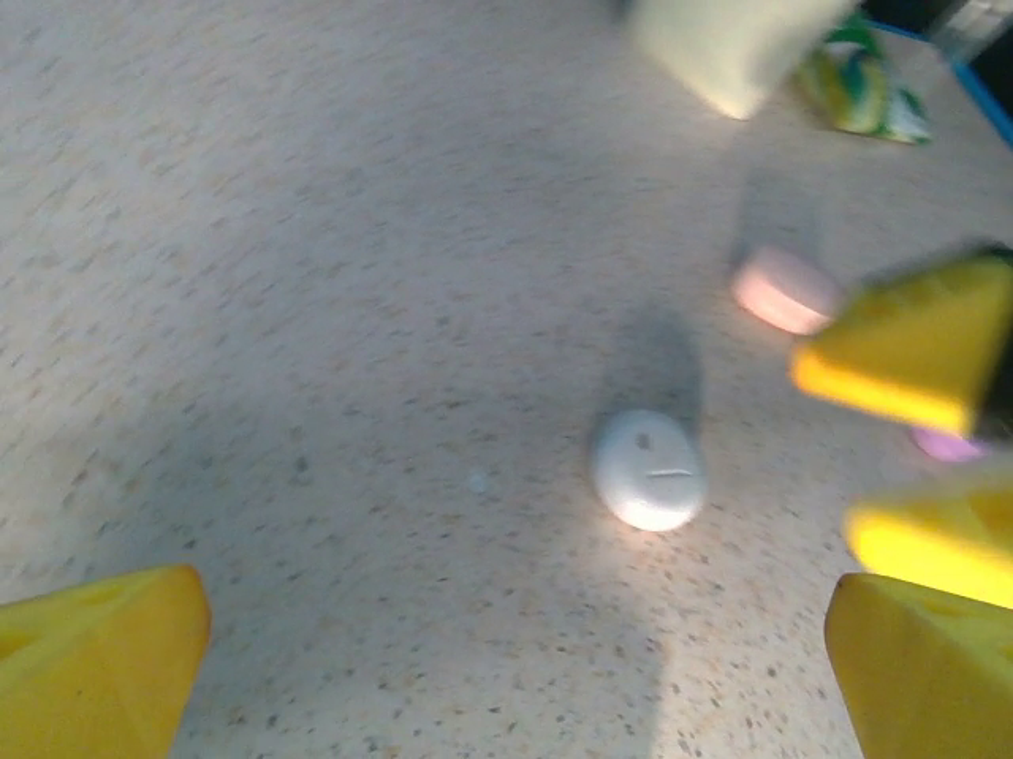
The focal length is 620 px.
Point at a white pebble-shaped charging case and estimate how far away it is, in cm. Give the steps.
Pixel: (651, 470)
Edge pixels: (630, 409), (662, 530)
Size in pixels = √((662 − 630)² + (530 − 409)²) = 125 px
Physical size ≈ 4.9 cm
Distance = focal length × physical size / size in pixels = 620 × 4.9 / 125 = 24.3 cm
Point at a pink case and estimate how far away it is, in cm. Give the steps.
Pixel: (784, 288)
Edge pixels: (767, 322), (804, 261)
Size in pixels = √((804 − 767)² + (322 − 261)²) = 71 px
Physical size ≈ 3.9 cm
Distance = focal length × physical size / size in pixels = 620 × 3.9 / 71 = 34.1 cm
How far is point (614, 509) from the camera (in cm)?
23.9
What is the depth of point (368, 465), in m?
0.22
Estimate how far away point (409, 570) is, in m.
0.21
